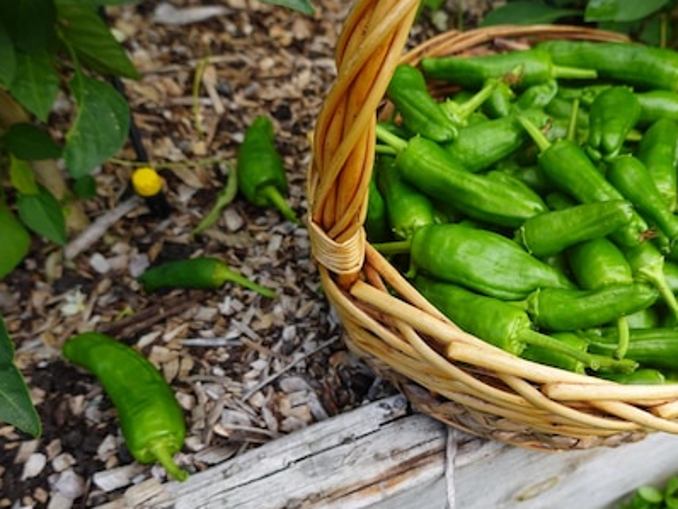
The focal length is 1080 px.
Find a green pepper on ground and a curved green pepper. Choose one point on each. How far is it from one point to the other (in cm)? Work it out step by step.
Green pepper on ground: at (135, 399), depth ~ 60.4 cm
Curved green pepper: at (481, 261), depth ~ 57.1 cm
Offset in the image plane ~ 20.7 cm
Depth offset = 60.4 - 57.1 = 3.3 cm
Total distance = sqrt(offset in the image plane**2 + depth offset**2) = sqrt(20.7**2 + 3.3**2) = 21.0 cm
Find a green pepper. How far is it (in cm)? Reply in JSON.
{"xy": [499, 322], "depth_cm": 55.0}
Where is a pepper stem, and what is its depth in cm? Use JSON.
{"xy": [576, 353], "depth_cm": 53.7}
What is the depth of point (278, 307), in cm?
69.5
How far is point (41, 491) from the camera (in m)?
0.604
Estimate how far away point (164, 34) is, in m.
0.828
